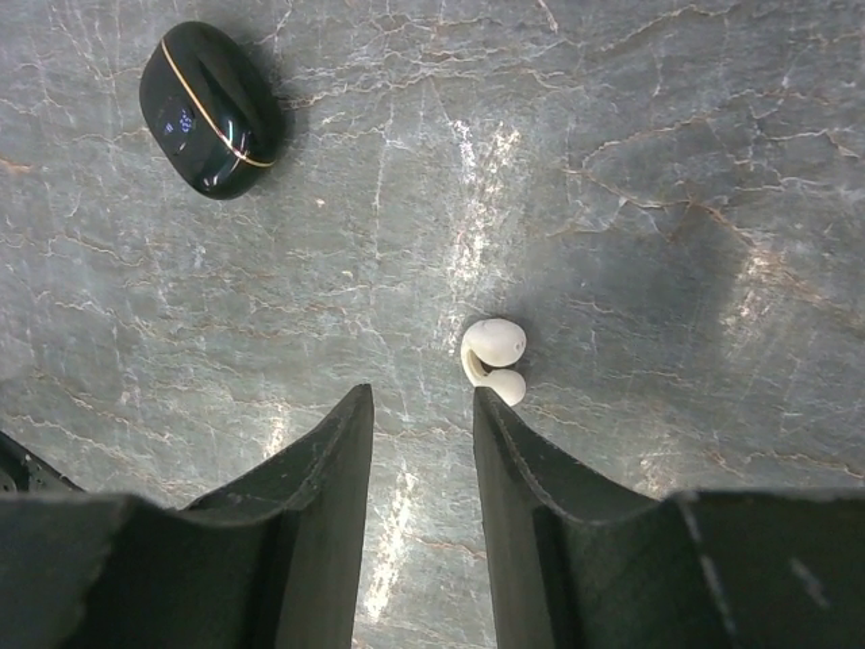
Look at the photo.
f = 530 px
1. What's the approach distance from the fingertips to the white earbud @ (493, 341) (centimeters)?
That'd be 2.1 centimeters.
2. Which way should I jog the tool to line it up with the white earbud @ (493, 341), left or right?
Hmm, right.
